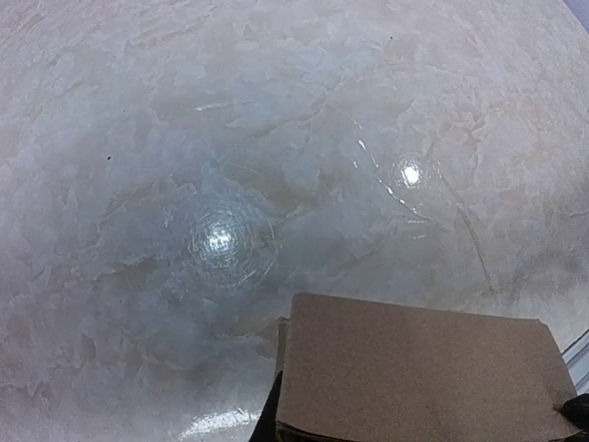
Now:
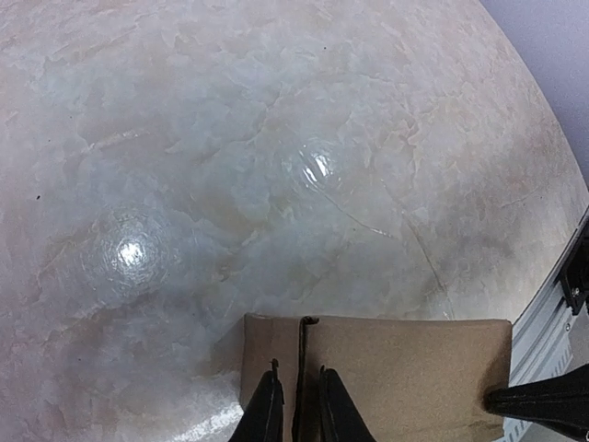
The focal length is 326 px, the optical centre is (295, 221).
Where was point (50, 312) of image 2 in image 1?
[103, 256]
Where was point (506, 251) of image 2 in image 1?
[572, 264]
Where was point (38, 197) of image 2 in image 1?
[108, 158]
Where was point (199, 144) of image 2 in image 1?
[258, 121]
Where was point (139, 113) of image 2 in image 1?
[206, 91]
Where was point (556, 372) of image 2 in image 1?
out of view
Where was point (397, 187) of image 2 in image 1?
[455, 179]
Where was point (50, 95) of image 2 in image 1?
[128, 73]
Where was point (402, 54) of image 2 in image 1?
[473, 48]
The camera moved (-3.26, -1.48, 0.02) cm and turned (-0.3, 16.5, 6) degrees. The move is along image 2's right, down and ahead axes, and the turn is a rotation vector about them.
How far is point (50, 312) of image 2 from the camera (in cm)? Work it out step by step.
Same point in image 1: (103, 256)
Lens distortion: too large to triangulate
Depth ≈ 15.1 cm
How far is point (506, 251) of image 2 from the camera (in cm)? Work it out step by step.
Same point in image 1: (572, 264)
Lens distortion: too large to triangulate
Depth ≈ 27.9 cm
